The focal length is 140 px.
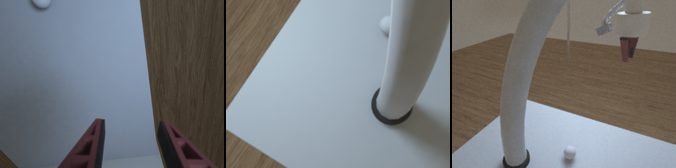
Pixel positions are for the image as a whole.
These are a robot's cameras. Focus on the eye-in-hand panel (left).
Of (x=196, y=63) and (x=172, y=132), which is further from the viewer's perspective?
(x=196, y=63)

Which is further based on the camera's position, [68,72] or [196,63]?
[196,63]

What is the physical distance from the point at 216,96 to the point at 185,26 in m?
0.90

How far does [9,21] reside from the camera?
1.221ft

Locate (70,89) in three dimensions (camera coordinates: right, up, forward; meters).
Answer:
(-0.137, -0.019, 0.475)

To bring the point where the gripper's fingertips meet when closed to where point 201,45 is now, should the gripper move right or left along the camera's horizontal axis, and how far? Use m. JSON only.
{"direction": "right", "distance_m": 0.814}

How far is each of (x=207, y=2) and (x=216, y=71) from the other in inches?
26.27

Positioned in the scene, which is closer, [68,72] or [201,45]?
[68,72]

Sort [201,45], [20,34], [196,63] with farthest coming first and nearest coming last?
[196,63] > [201,45] > [20,34]

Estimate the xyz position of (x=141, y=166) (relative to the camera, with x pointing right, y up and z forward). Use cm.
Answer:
(12.5, -35.5, 61.1)

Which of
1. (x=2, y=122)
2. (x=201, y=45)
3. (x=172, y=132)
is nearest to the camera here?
(x=172, y=132)

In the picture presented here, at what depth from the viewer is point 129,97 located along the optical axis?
0.48 m

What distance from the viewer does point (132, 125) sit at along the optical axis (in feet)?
1.80

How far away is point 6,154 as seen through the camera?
0.68 metres

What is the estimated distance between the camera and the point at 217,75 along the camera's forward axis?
146.8 cm

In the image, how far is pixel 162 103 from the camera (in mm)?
1673

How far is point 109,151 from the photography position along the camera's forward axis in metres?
0.64

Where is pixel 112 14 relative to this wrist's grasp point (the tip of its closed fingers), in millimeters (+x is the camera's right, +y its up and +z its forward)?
(-11, 203, 259)

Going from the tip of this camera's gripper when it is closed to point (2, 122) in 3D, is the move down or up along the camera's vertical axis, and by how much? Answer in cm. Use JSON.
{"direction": "down", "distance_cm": 12.4}

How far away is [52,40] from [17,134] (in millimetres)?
454

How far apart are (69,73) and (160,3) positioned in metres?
1.08

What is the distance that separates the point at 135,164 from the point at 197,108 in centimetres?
141.1

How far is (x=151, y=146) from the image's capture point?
0.61 metres

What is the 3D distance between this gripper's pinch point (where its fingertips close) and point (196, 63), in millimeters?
1566

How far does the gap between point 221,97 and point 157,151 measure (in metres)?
1.43

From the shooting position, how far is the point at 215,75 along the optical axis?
146.9 cm

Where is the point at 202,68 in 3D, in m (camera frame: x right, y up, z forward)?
(0.907, 0.153, 1.434)
